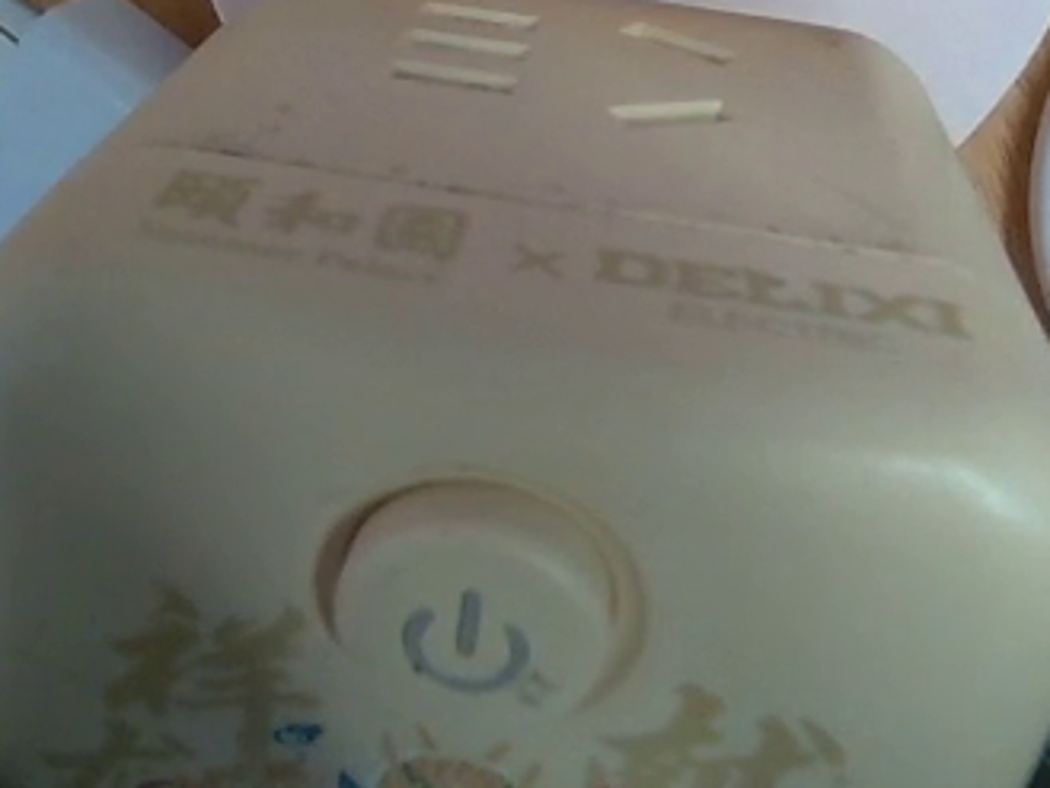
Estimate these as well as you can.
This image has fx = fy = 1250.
**Question:** How wide is the round button seen at (477, 591) where the fingers would close on it? Reply in plain English.
**Answer:** Approximately 0.013 m.

